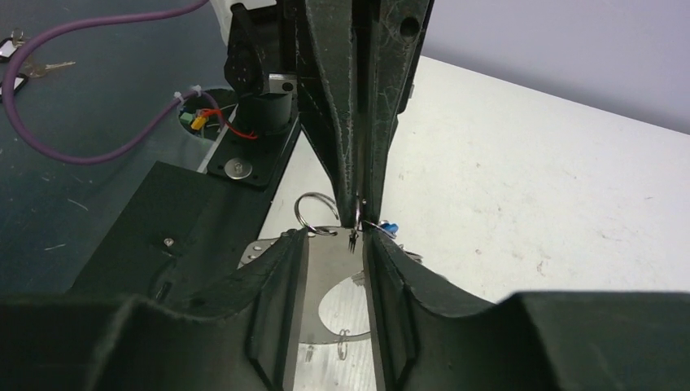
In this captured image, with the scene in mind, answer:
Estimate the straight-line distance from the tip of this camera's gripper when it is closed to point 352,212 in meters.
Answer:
0.015

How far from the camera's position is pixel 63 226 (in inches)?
12.83

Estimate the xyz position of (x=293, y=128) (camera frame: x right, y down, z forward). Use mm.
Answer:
(-61, -83, 442)

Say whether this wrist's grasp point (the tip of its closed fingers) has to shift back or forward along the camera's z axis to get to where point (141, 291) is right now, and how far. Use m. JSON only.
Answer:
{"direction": "forward", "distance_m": 0.157}

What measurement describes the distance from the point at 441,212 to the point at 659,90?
496mm

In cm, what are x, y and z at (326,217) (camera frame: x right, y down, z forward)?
(-1.7, 2.5, 38.9)

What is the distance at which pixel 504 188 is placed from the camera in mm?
466

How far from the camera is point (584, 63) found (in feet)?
1.917

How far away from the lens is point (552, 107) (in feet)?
1.952

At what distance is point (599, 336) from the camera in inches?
1.30

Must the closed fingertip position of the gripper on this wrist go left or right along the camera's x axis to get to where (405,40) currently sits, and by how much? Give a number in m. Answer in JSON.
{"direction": "right", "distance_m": 0.028}

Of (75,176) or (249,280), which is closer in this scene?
(249,280)

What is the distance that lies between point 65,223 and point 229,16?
0.813 feet

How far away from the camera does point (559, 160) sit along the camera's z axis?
20.49 inches

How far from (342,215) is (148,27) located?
0.526m

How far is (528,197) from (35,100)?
2.006 feet

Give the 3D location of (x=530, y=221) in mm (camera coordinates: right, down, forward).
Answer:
(236, 33, 443)

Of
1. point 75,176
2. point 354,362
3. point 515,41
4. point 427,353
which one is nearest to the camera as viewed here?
point 427,353

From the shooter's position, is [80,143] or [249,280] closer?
[249,280]

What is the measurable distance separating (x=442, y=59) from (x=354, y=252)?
22.84 inches

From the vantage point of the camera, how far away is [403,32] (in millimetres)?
138

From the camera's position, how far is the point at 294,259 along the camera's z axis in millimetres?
126

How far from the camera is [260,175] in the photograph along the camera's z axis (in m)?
0.394

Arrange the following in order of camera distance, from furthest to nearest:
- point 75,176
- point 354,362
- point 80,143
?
point 80,143 → point 75,176 → point 354,362

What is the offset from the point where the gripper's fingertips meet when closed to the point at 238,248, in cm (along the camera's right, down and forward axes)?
(-9.9, 3.5, 19.7)

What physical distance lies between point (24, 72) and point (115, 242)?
10.63 inches

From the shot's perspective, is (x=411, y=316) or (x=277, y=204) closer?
(x=411, y=316)
